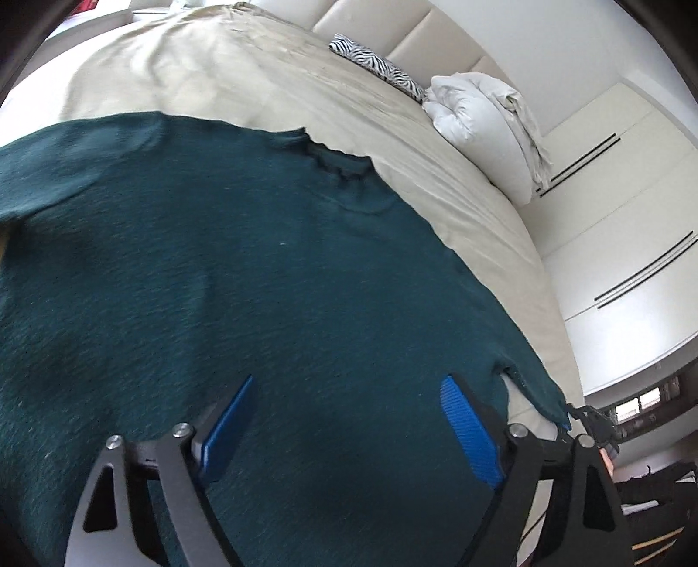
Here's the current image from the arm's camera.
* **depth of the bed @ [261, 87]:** 0.294 meters
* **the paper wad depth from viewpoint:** no paper wad in view
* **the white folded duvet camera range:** 0.744 meters
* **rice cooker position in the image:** can't see any rice cooker
